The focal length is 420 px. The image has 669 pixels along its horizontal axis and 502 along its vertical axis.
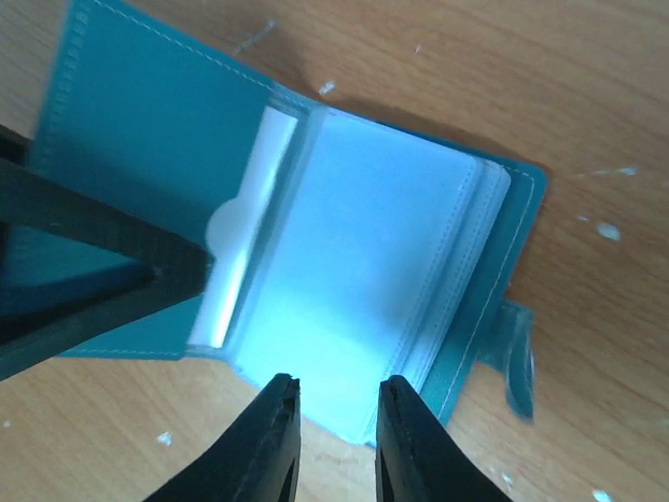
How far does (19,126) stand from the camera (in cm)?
20.3

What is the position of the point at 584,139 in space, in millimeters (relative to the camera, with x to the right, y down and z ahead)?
(75, -34, 125)

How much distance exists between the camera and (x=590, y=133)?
125 millimetres

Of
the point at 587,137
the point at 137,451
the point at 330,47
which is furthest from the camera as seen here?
the point at 137,451

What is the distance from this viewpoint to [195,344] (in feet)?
0.49

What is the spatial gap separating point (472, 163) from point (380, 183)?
1.09 inches

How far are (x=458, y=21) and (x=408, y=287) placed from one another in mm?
89

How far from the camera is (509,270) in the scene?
0.13 m

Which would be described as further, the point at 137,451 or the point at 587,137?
the point at 137,451

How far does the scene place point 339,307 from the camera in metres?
0.14

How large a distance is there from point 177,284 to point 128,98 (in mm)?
54

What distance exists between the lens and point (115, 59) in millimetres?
107

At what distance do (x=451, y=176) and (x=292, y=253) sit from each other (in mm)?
56

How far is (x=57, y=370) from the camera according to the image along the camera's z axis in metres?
0.20

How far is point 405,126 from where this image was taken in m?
0.14

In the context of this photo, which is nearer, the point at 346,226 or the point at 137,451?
the point at 346,226

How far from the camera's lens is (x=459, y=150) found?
0.14m

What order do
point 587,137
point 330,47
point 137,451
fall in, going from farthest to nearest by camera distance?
point 137,451
point 330,47
point 587,137

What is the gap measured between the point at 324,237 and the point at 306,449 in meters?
0.08

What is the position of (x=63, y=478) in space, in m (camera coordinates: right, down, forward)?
(-0.126, 0.106, 0.195)

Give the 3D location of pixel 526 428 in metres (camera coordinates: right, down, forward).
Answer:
(0.060, 0.056, 0.132)

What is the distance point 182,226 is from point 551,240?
0.12m

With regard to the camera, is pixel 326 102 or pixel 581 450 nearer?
pixel 581 450
